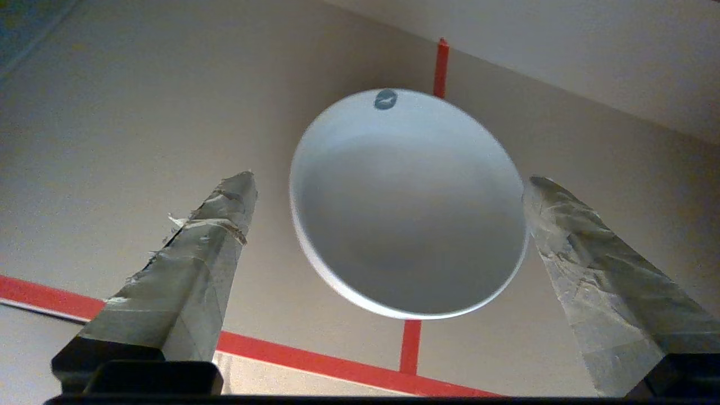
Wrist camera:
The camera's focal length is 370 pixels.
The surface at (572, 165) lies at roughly 27.8 cm from the camera.
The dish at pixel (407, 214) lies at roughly 20.7 cm from the camera.
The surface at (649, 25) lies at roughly 26.2 cm from the camera.
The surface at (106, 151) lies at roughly 19.5 cm from the camera.
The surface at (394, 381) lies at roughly 18.9 cm from the camera.
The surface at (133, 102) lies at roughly 21.0 cm from the camera.
